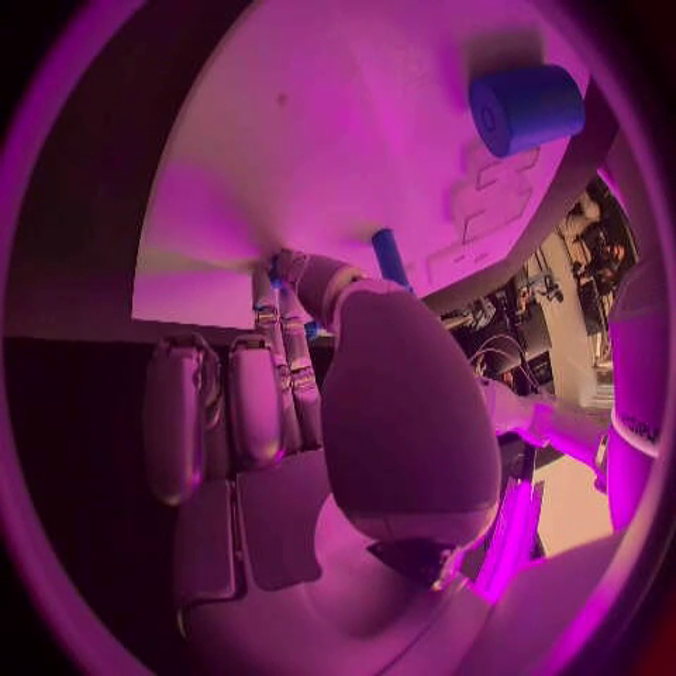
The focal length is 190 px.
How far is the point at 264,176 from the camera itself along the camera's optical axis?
72 mm

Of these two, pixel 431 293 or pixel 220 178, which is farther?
pixel 431 293

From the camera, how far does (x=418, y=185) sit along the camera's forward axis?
101 millimetres

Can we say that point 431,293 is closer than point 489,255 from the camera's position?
No

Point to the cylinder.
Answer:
(526, 107)

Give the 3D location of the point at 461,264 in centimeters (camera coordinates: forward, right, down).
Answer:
(22.1, 17.7, -8.0)

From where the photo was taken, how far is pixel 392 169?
8.7 centimetres

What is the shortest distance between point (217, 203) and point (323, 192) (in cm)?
5.6

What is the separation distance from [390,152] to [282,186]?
5.7 cm

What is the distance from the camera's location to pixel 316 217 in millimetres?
108

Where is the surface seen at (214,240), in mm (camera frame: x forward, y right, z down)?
(93, -70, -45)

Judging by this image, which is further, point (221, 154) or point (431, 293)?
point (431, 293)

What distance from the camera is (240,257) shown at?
11.5 centimetres

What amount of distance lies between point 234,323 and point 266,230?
5.33 inches

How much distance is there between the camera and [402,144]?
0.241 ft

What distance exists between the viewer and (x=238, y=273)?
5.09 inches

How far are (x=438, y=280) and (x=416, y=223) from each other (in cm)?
17.1

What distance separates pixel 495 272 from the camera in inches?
13.36
